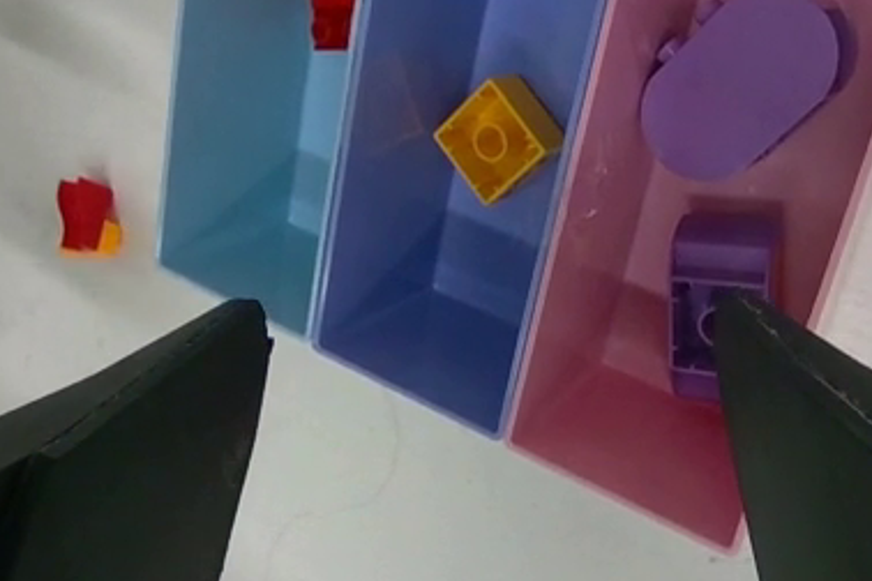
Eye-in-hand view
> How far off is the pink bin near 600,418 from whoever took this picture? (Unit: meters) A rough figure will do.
Around 0.29 meters.
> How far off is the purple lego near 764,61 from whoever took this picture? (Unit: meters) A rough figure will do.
Around 0.25 meters.
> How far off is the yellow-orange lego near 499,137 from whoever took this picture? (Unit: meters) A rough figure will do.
Around 0.31 meters.
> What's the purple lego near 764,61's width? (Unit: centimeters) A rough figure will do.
I'd put it at 4 centimeters.
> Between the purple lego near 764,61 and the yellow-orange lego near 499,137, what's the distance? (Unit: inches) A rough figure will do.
Roughly 4 inches in a straight line.
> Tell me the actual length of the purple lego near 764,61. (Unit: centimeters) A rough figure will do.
Best guess, 6 centimeters.
